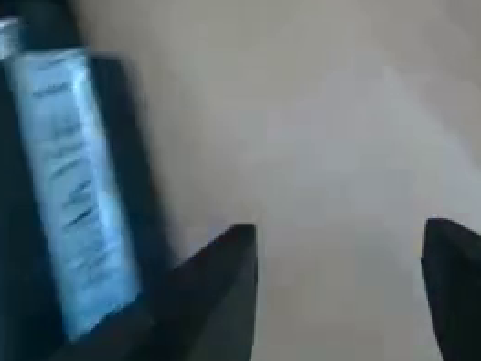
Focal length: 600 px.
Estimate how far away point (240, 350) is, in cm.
8.3
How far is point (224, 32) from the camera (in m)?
0.141
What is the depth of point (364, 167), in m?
0.136
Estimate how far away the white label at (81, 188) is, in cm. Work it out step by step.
Actual span ≈ 1.5 cm
Endpoints: (37, 199), (113, 181)
Span in the image = sqrt((113 - 37)^2 + (199 - 181)^2) = 78 px
Depth = focal length * actual span / span in the image = 600 * 1.5 / 78 = 11.5 cm
